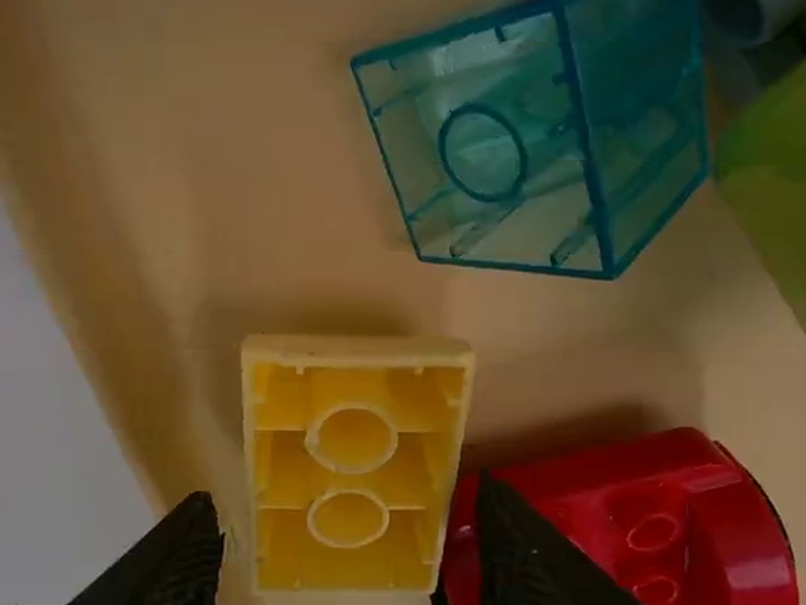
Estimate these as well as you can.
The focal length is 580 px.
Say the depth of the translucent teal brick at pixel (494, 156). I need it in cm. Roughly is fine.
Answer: 7 cm
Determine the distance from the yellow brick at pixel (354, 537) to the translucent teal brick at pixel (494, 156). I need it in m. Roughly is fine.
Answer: 0.06 m
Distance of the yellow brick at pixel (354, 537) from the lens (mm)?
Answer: 92 mm
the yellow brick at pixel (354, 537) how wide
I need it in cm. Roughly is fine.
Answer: 3 cm
